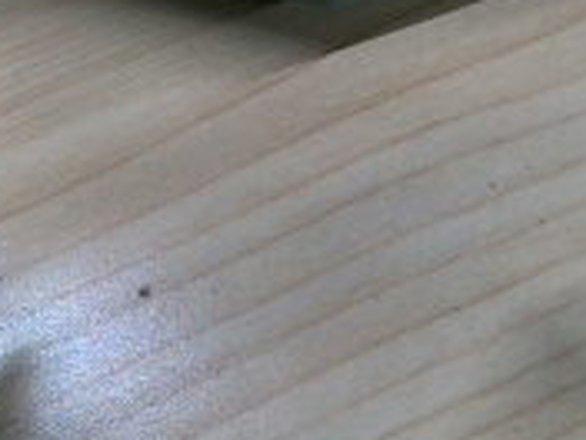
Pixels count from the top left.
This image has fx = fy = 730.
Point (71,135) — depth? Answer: I'd say 139 millimeters.
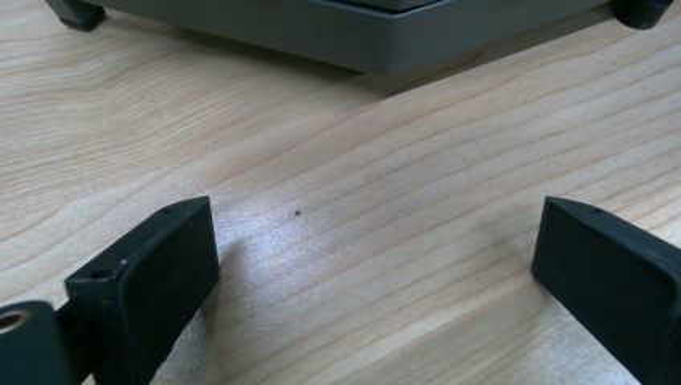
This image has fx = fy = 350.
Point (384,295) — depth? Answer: I'd say 129 millimeters.
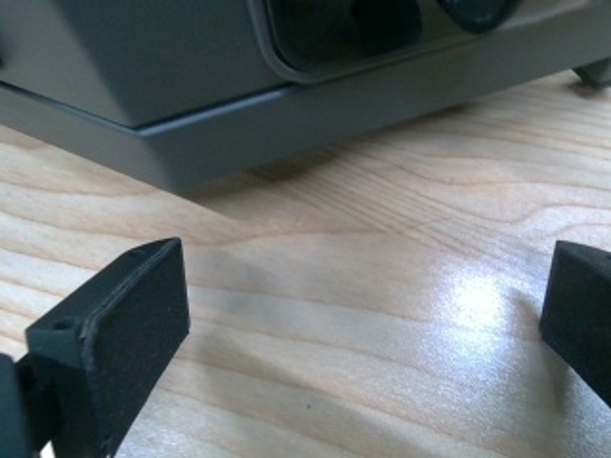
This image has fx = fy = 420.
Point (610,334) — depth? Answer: I'd say 66 millimeters.
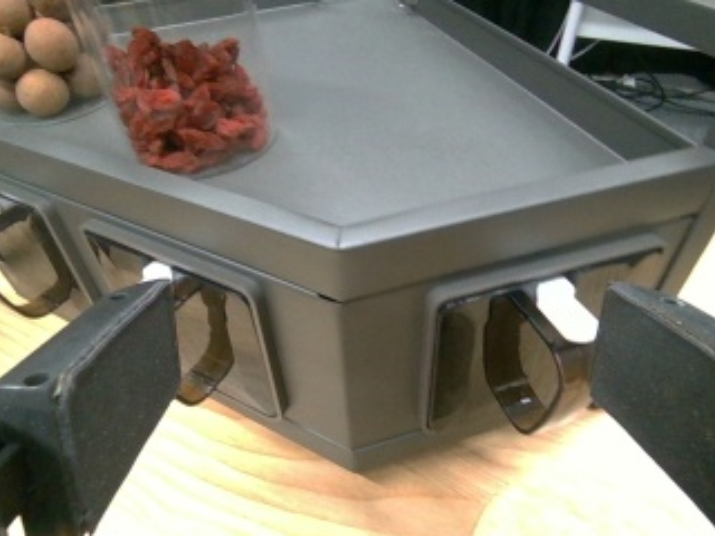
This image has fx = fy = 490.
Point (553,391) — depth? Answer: I'd say 162 millimeters.
